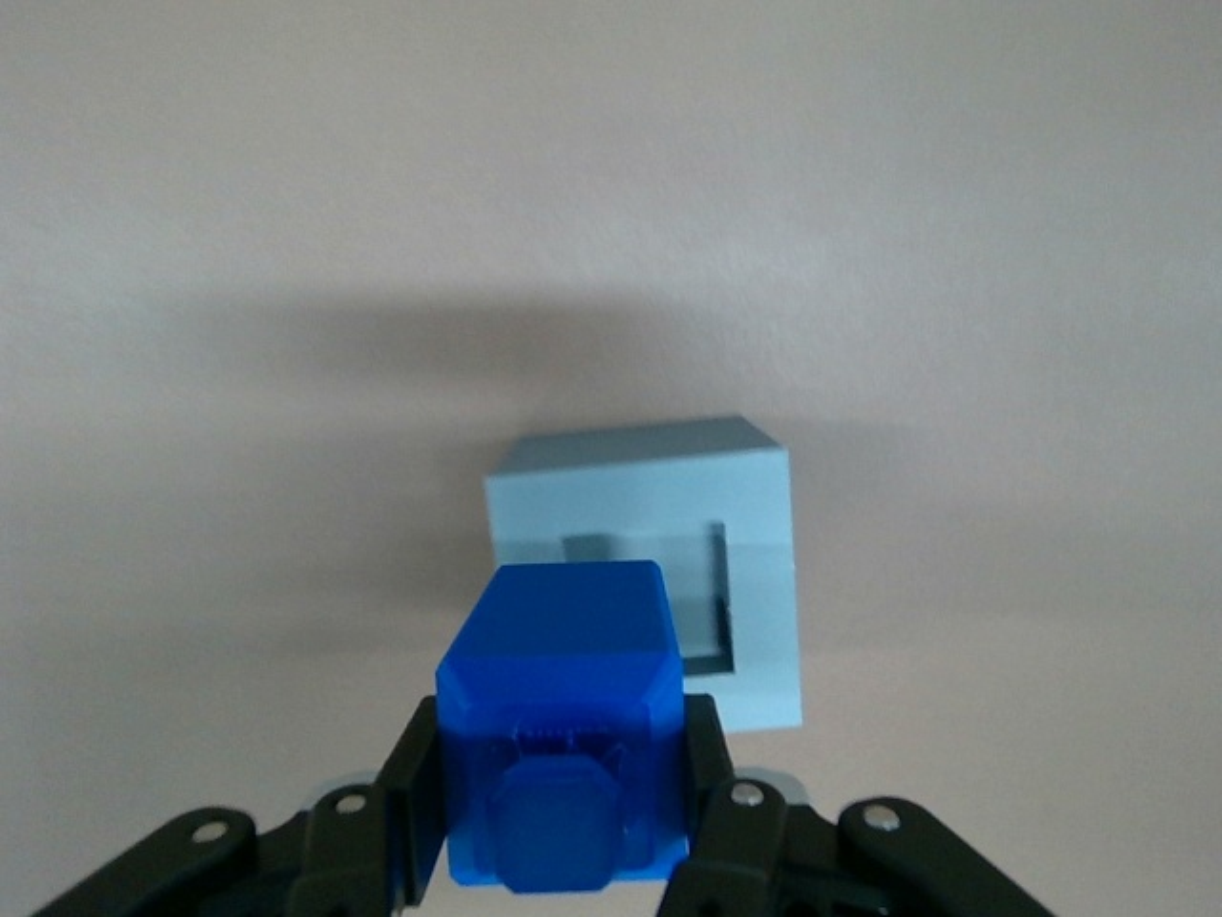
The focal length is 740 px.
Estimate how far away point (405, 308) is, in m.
0.281
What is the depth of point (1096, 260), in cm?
27.8
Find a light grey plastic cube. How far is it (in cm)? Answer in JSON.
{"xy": [690, 495], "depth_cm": 22.0}
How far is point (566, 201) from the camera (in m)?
0.274
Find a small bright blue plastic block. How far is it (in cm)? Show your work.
Location: (562, 669)
Edges: (442, 732), (685, 721)
Apparent size = √((685 − 442)² + (732 − 721)²) = 243 px
Physical size ≈ 4.5 cm
Distance = focal length × physical size ÷ apparent size = 740 × 4.5 ÷ 243 = 13.7 cm
